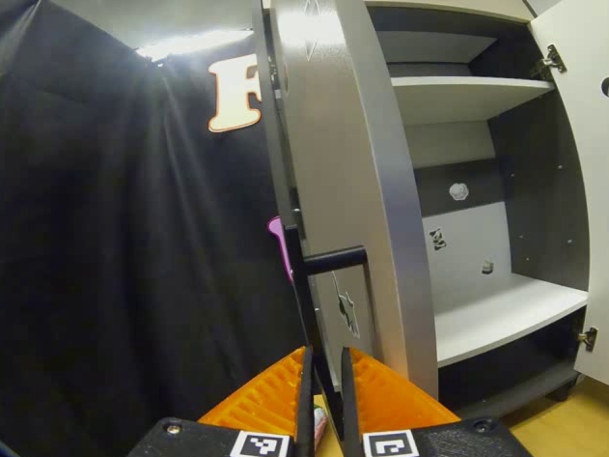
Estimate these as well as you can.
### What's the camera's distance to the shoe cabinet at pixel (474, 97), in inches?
13.8 in

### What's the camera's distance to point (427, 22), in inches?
12.1 in

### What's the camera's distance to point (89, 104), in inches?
20.0 in

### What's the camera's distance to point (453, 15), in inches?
11.2 in

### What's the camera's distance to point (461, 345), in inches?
14.1 in

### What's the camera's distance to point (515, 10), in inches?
10.5 in

